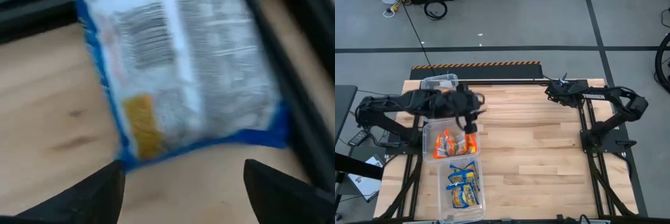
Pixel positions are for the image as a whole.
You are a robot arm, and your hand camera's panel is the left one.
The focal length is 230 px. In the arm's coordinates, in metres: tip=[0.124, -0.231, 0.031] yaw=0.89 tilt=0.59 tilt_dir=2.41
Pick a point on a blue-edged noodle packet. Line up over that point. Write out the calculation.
Blue-edged noodle packet: pixel (185, 73)
Spot straight below the gripper: (177, 172)
Error right in the picture ≈ 0.000 m
Error up in the picture ≈ 0.052 m
Picture right, in the arm's axes = (cos(yaw), sin(yaw)) = (cos(0.89), sin(0.89)) = (0.629, 0.777)
Picture up, in the arm's axes = (-sin(yaw), cos(yaw)) = (-0.777, 0.629)
Move = error right × picture right + error up × picture up = 0.000 × (0.629, 0.777) + 0.052 × (-0.777, 0.629) = (-0.040, 0.033) m
Target = tip + move = (0.124, -0.231) + (-0.040, 0.033) = (0.084, -0.198) m
Distance to move = √((-0.040)² + 0.033²) = 0.052 m
Lined up before the move (within 0.02 m)? 0.052 ≥ 0.02, so no
